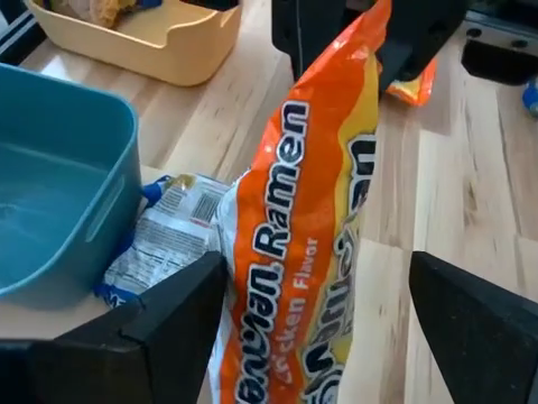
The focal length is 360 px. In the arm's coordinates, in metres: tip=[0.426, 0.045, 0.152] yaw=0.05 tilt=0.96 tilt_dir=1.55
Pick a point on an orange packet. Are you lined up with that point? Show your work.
Orange packet: pixel (304, 213)
Where the gripper would land, going straight down: (322, 268)
Gap right in the picture ≈ -0.009 m
Gap up in the picture ≈ 0.002 m
Picture right, in the arm's axes = (cos(yaw), sin(yaw)) = (cos(0.05), sin(0.05)) = (0.999, 0.050)
Picture up, in the arm's axes = (-sin(yaw), cos(yaw)) = (-0.050, 0.999)
Move = gap right × picture right + gap up × picture up = -0.009 × (0.999, 0.050) + 0.002 × (-0.050, 0.999) = (-0.009, 0.002) m
Goal = tip + move = (0.426, 0.045) + (-0.009, 0.002) = (0.417, 0.047) m
Distance to move = √((-0.009)² + 0.002²) = 0.009 m
Lined up (within 0.02 m)? 0.009 < 0.02, so yes
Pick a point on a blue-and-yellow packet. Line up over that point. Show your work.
Blue-and-yellow packet: pixel (170, 225)
Where the gripper would land, going straight down: (322, 268)
Gap right in the picture ≈ -0.082 m
Gap up in the picture ≈ 0.086 m
Picture right, in the arm's axes = (cos(yaw), sin(yaw)) = (cos(0.05), sin(0.05)) = (0.999, 0.050)
Picture up, in the arm's axes = (-sin(yaw), cos(yaw)) = (-0.050, 0.999)
Move = gap right × picture right + gap up × picture up = -0.082 × (0.999, 0.050) + 0.086 × (-0.050, 0.999) = (-0.086, 0.082) m
Goal = tip + move = (0.426, 0.045) + (-0.086, 0.082) = (0.340, 0.127) m
Distance to move = √((-0.086)² + 0.082²) = 0.119 m
Lined up to begin with (within 0.02 m)? 0.119 ≥ 0.02, so no
